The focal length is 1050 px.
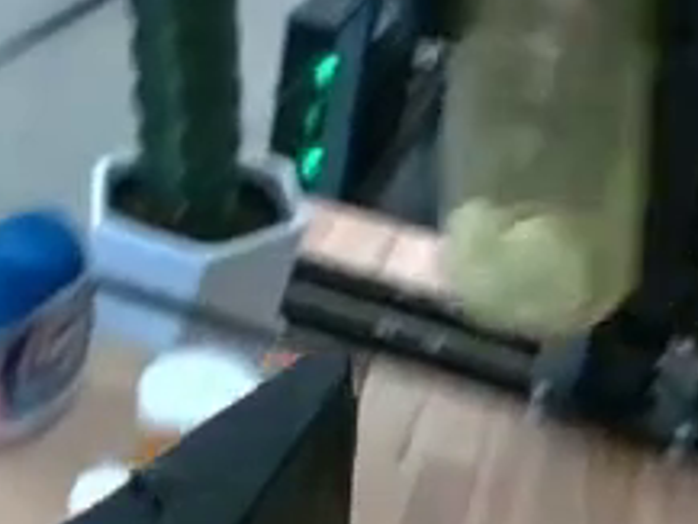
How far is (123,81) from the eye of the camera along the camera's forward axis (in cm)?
294.3

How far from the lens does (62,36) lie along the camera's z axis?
10.191 feet

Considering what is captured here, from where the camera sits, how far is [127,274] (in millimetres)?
640

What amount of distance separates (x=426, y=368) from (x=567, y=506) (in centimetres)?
15.8

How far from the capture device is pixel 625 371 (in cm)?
74.9

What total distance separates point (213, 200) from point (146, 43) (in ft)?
0.345

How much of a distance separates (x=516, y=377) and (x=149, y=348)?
335 mm

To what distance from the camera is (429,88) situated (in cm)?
259.7

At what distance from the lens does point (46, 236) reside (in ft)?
1.471

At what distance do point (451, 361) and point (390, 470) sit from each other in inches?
4.71

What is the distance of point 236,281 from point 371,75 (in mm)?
1540

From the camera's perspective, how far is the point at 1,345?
0.440 meters

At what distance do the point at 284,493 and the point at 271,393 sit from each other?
0.018 metres

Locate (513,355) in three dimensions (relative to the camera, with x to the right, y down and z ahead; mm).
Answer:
(128, 72, 800)

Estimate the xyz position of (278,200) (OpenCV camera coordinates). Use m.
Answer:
(-0.045, -0.041, 0.697)

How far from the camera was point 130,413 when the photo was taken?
49.9 centimetres

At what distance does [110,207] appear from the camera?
2.204 ft

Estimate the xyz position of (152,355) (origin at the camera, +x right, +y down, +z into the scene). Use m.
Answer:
(-0.095, 0.046, 0.535)
